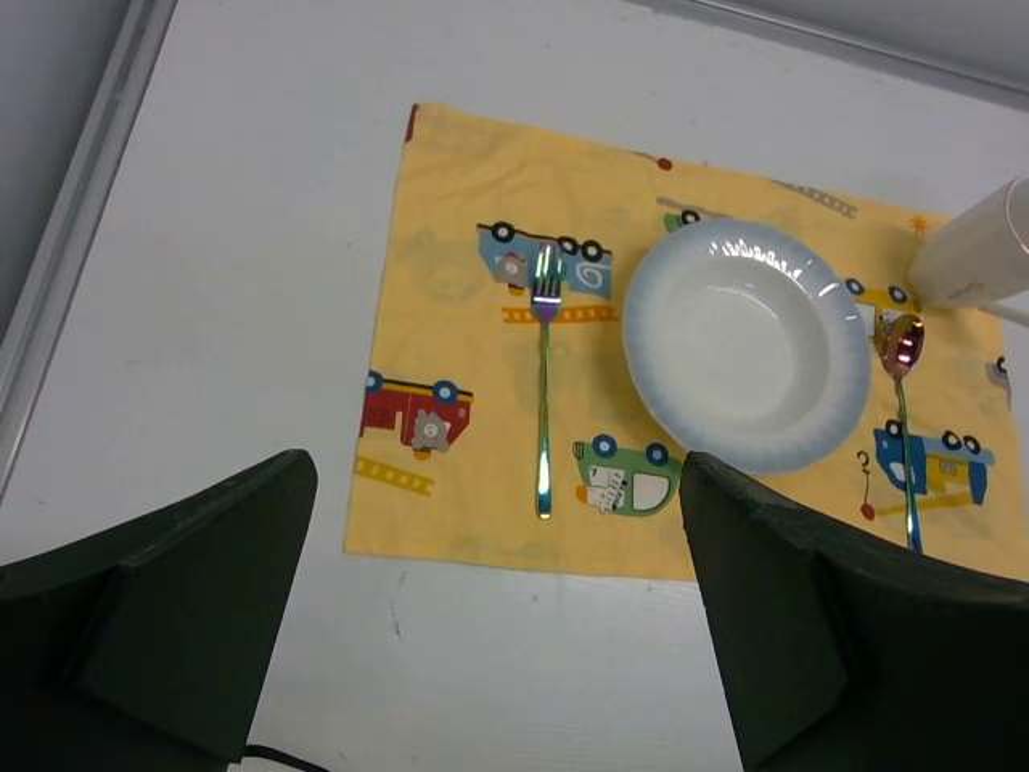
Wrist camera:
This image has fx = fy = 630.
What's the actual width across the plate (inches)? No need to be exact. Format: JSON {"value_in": 8}
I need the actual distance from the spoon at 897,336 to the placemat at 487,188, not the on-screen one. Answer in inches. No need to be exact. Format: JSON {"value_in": 14}
